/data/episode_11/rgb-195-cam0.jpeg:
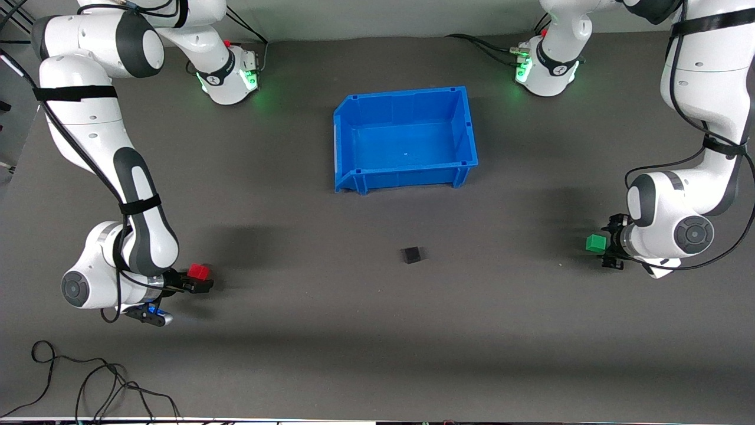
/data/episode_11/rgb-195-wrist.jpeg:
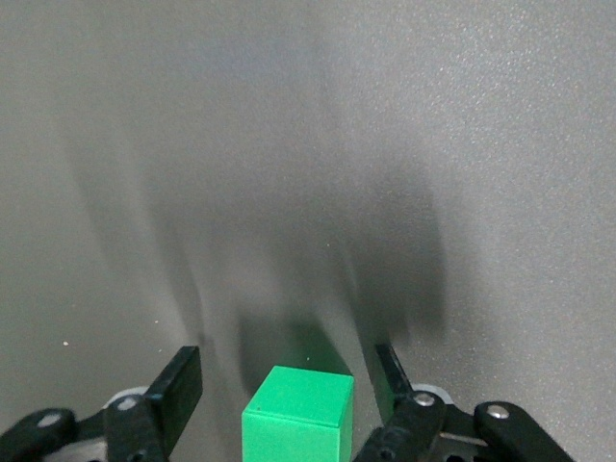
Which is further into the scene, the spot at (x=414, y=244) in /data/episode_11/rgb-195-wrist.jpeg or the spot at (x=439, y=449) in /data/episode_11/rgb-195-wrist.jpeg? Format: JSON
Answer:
{"answer": "spot at (x=414, y=244) in /data/episode_11/rgb-195-wrist.jpeg"}
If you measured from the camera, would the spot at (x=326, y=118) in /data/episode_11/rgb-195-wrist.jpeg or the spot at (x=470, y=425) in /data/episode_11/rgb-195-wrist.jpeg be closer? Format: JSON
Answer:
{"answer": "spot at (x=470, y=425) in /data/episode_11/rgb-195-wrist.jpeg"}
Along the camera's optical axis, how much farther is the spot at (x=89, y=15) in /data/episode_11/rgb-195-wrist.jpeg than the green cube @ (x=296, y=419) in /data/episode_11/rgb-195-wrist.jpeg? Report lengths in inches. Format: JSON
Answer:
{"answer_in": 1.4}
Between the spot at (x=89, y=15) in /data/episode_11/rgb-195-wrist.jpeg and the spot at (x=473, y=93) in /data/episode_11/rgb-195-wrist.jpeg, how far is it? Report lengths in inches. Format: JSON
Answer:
{"answer_in": 6.3}
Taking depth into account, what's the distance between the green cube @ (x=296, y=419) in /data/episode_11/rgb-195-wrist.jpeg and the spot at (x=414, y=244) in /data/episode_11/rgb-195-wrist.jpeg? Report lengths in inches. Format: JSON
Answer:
{"answer_in": 2.9}
